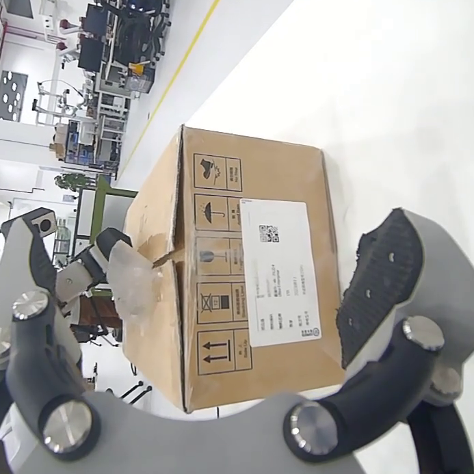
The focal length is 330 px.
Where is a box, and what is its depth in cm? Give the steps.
Location: (258, 273)
Edge pixels: (225, 133), (234, 401)
Apparent size = sqrt((234 - 225)^2 + (401 - 133)^2) = 268 px
Real size: about 23.4 cm
Distance from the camera = focal length * real size / apparent size = 330 * 23.4 / 268 = 28.8 cm
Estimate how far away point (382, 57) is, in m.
0.29
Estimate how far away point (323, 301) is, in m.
0.31
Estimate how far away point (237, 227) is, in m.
0.29
